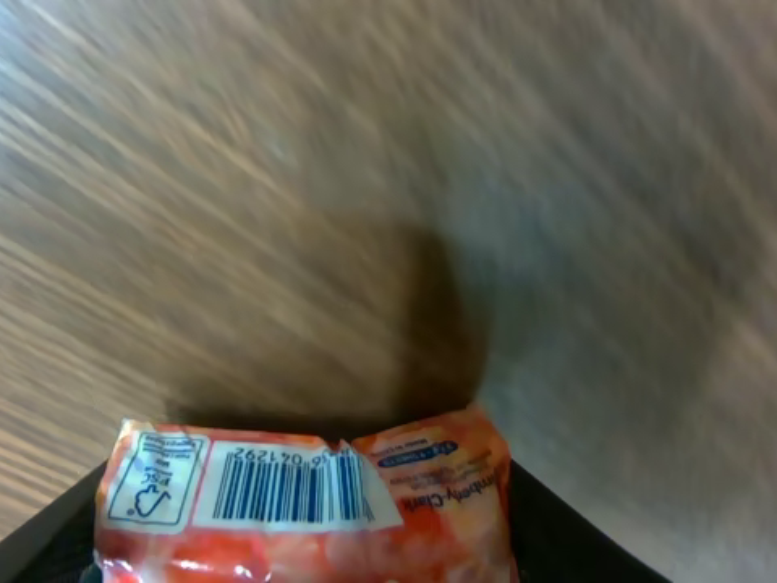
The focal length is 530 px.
Relative to the camera, the barcode located at (285, 485) sits at a depth of 0.074 m.
With respect to the gripper tips, the lateral displacement of the barcode located at (285, 485) is 0.003 m to the left.
The packet located at (311, 517) lies roughly 0.025 m from the fingertips.
